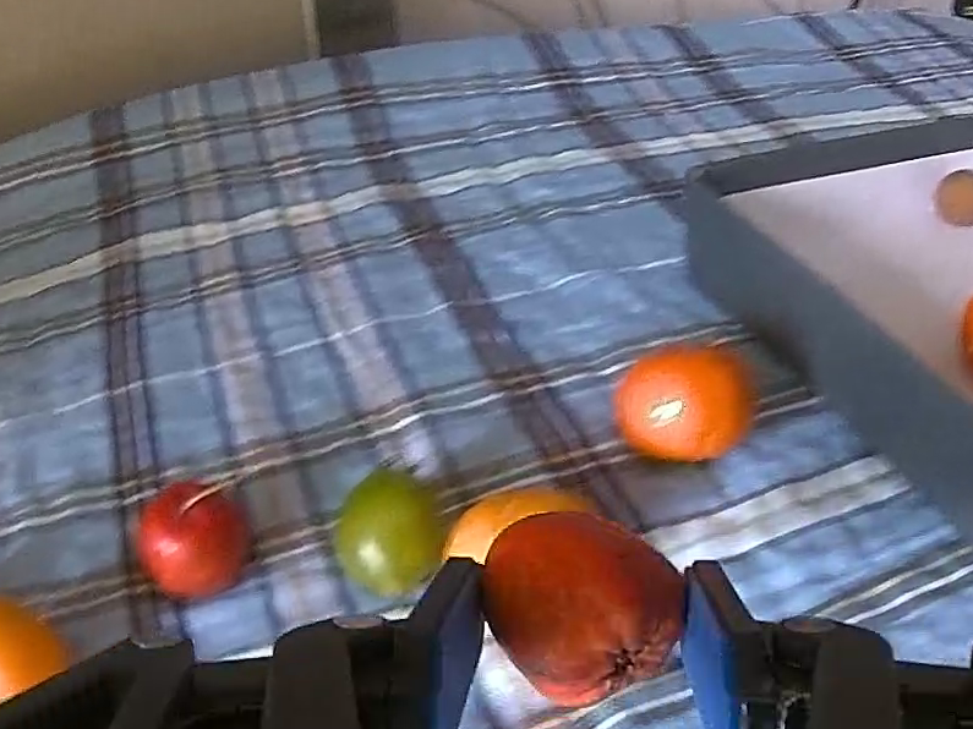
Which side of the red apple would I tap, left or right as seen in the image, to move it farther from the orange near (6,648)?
left
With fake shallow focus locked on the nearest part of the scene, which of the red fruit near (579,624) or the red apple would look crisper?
the red fruit
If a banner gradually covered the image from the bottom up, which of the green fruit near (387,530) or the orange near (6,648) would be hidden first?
the orange
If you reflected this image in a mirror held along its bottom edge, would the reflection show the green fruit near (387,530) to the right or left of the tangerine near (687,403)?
left
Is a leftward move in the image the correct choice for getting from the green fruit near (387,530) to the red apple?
yes
